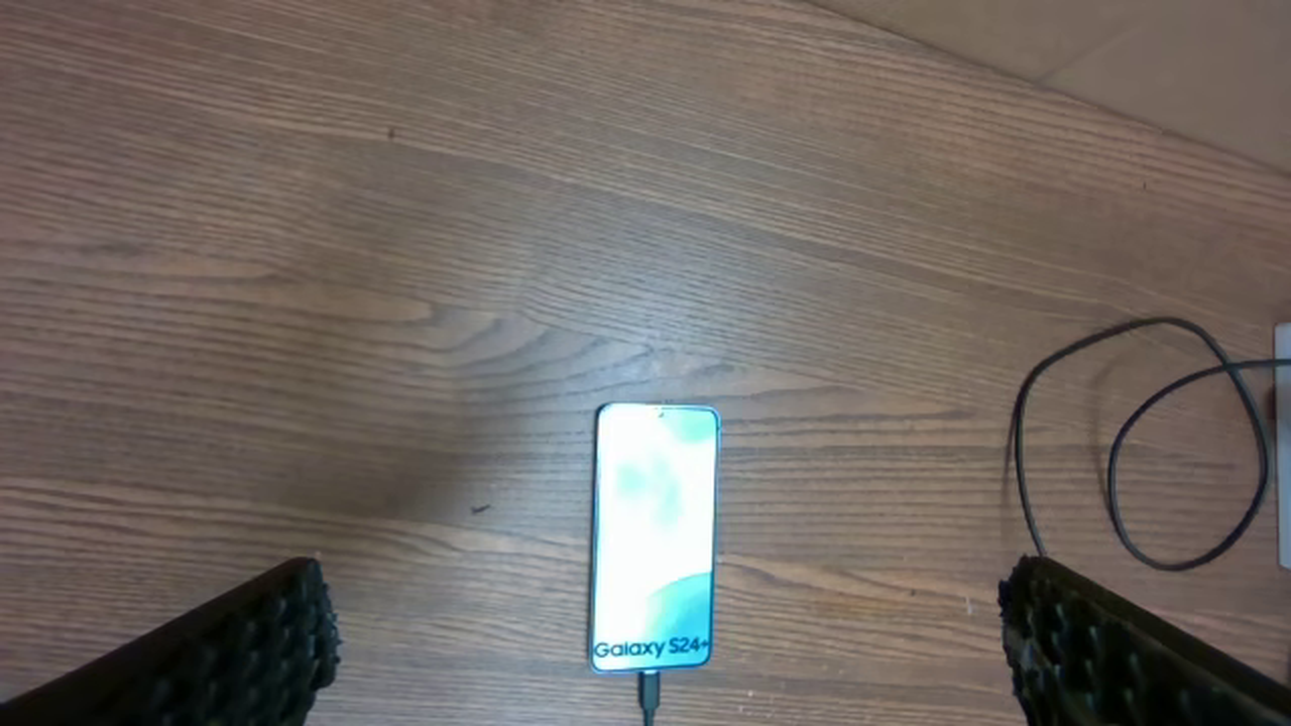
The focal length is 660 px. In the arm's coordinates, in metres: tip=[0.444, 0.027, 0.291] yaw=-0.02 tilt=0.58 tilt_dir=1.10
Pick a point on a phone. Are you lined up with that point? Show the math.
Phone: at (656, 440)
Where the gripper would land: (502, 451)
Offset right in the image ≈ 0.089 m
Offset up in the image ≈ 0.008 m
Image right, in the arm's axes = (cos(yaw), sin(yaw)) = (cos(-0.02), sin(-0.02)) = (1.000, -0.020)
Image up, in the arm's axes = (-sin(yaw), cos(yaw)) = (0.020, 1.000)
Move = offset right · image right + offset up · image up = 0.089 · (1.000, -0.020) + 0.008 · (0.020, 1.000) = (0.089, 0.006) m
Target = tip + move = (0.444, 0.027) + (0.089, 0.006) = (0.533, 0.033) m
Distance to move = √(0.089² + 0.006²) = 0.089 m
Lined up (within 0.02 m)? 0.089 ≥ 0.02, so no
